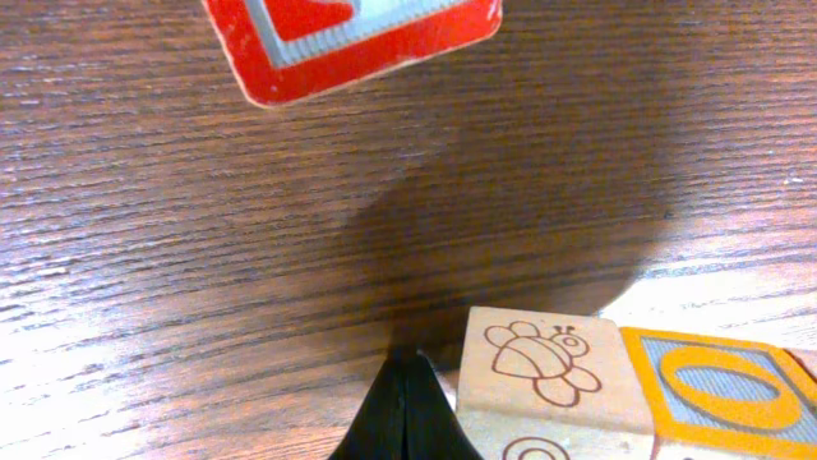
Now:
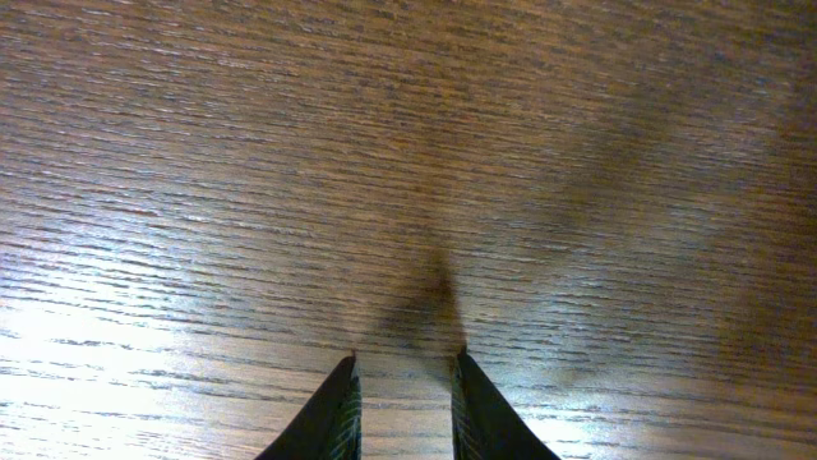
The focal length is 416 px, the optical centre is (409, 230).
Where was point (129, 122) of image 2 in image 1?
out of view
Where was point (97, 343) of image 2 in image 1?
out of view
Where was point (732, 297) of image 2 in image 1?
[163, 178]
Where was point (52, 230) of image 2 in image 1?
out of view
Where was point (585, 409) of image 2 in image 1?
[86, 371]
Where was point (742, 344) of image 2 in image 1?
[222, 232]
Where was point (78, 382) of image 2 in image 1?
out of view
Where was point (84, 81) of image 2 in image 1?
out of view
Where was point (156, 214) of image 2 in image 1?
out of view
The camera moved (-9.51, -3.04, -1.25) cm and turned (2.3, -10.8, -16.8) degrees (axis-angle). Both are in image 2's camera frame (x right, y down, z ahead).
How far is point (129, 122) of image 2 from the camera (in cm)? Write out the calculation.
In image 1: out of view, so can't triangulate
Depth by eye ~ 8.0 cm
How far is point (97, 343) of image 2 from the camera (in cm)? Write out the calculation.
In image 1: out of view, so can't triangulate
Depth by eye ~ 9.7 cm
